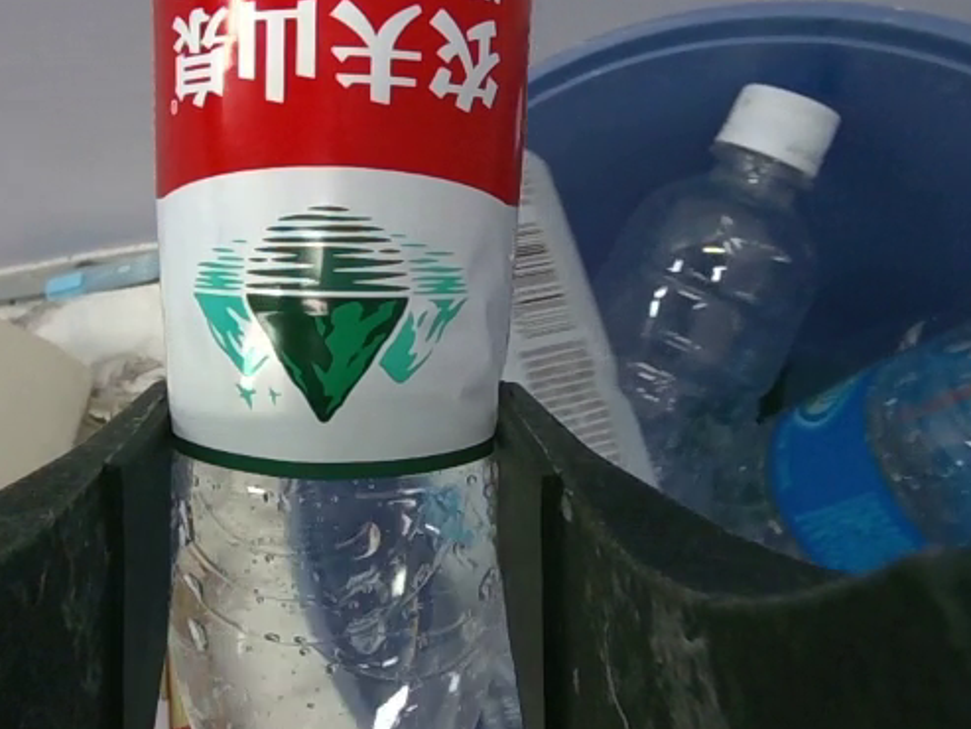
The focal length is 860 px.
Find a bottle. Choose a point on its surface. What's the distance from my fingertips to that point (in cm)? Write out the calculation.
Where the fingertips would meet: at (337, 397), depth ≈ 14.9 cm
Bottle: at (710, 276), depth ≈ 26.3 cm
Ahead = object depth - fingertip depth = 26.3 - 14.9 = 11.4 cm
Right of the fingertips ≈ 11.0 cm
Down from the fingertips ≈ -2.3 cm
Total distance = sqrt(ahead^2 + right^2 + down^2) = sqrt(11.4^2 + 11.0^2 + (-2.3)^2) = 16.0 cm
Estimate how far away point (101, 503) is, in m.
0.096
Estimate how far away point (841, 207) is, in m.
0.293
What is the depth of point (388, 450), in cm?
11.4
